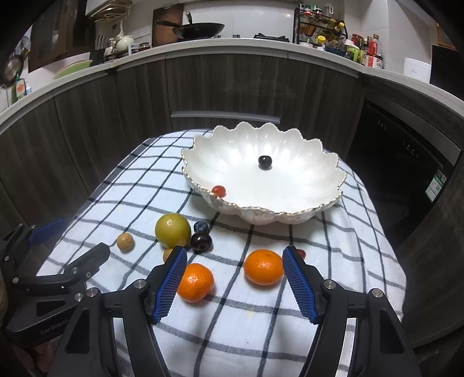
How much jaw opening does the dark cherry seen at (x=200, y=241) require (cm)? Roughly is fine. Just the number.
3
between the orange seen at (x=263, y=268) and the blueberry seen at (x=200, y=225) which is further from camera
blueberry
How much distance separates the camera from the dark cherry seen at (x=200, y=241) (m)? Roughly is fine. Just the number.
0.22
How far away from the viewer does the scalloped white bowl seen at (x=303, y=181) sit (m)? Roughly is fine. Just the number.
0.33
